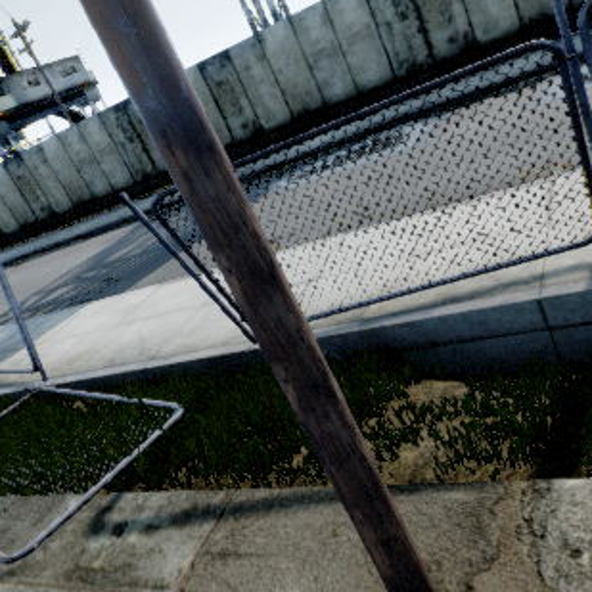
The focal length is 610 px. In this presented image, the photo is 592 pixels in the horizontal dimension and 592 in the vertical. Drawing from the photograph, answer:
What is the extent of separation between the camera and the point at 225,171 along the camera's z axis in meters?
2.14

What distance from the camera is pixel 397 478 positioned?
430cm

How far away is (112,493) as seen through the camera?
5398 millimetres

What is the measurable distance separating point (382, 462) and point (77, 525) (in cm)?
264

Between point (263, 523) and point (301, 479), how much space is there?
61 centimetres

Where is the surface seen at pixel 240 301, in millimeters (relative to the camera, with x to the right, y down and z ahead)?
(-209, 19, 2318)

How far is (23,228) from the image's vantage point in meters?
27.5

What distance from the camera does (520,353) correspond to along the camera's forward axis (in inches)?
219

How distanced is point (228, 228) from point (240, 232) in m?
0.04

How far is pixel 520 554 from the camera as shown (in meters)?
3.15

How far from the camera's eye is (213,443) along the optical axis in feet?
18.0

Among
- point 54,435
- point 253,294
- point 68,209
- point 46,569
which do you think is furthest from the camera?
point 68,209

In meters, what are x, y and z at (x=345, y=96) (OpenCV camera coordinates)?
(1.55, -6.19, 18.87)

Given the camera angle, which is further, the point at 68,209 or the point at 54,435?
the point at 68,209

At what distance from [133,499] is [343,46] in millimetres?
16085

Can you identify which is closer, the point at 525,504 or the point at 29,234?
the point at 525,504

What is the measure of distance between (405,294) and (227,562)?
10.1 feet

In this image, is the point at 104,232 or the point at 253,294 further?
the point at 104,232

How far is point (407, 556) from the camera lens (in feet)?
9.15

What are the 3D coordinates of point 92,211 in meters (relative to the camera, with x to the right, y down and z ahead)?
(-8.38, -3.51, 25.35)

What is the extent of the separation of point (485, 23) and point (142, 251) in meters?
11.0

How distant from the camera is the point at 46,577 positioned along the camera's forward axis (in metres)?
4.73

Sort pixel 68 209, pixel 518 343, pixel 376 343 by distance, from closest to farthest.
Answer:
pixel 518 343, pixel 376 343, pixel 68 209
